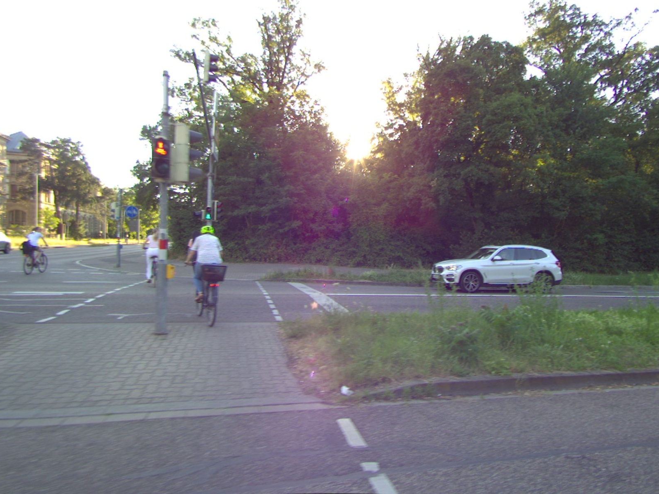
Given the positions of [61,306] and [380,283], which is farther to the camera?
[380,283]

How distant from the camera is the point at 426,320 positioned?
6.80 m

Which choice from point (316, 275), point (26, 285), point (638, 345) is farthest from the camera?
point (316, 275)

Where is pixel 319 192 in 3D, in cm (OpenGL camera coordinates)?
(-61, 327, -2512)

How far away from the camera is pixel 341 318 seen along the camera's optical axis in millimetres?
6546

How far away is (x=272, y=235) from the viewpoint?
981 inches

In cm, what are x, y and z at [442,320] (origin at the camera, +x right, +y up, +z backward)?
(183, -114, -652)

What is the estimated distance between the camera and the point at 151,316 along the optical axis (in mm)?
7339

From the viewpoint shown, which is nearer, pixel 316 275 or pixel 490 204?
pixel 316 275

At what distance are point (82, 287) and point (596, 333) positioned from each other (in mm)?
11300

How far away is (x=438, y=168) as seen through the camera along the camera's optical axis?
20.8 m

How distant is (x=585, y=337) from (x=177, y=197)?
91.3ft

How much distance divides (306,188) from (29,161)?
70.2m

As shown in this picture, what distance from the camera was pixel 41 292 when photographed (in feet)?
30.9

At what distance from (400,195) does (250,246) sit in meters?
9.62

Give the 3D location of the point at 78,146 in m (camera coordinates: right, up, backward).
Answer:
(-44.23, 17.08, -72.17)

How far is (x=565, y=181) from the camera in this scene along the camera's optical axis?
836 inches

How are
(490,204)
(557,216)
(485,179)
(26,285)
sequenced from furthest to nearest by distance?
(557,216), (490,204), (485,179), (26,285)

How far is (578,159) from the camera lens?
70.0 ft

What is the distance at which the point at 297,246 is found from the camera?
24418 mm

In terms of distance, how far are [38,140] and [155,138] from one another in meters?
87.5

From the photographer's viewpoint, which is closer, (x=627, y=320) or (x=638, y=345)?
(x=638, y=345)

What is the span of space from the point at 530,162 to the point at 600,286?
6853 mm
